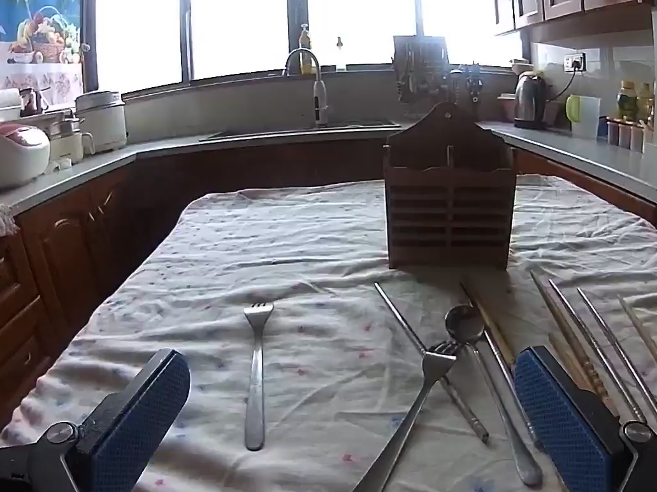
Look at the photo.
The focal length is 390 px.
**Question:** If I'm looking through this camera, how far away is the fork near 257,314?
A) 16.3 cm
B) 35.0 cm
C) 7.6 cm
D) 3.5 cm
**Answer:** B) 35.0 cm

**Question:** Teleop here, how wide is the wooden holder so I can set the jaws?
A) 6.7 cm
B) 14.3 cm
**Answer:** B) 14.3 cm

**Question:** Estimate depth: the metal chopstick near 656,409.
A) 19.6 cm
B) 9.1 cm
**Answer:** A) 19.6 cm

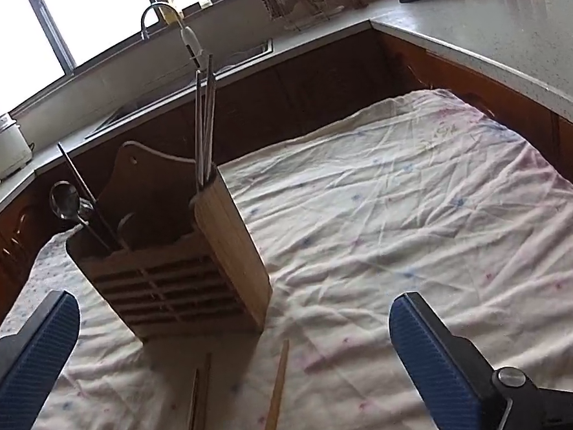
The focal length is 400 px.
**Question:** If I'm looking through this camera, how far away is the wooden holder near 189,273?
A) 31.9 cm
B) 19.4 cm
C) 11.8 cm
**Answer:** A) 31.9 cm

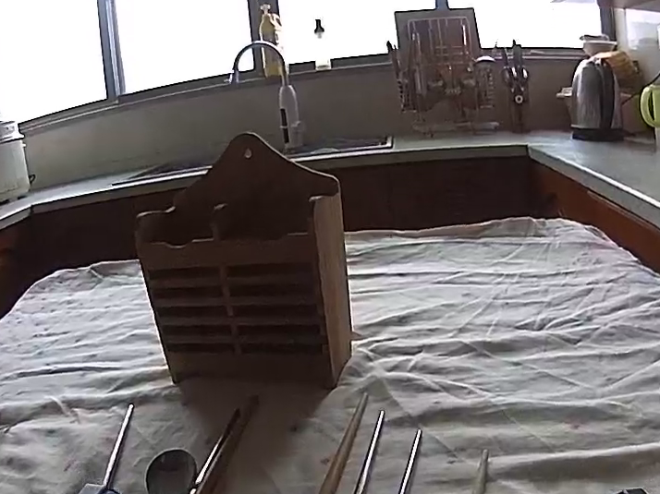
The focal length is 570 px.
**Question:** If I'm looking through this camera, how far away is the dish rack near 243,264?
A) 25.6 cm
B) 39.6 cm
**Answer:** B) 39.6 cm

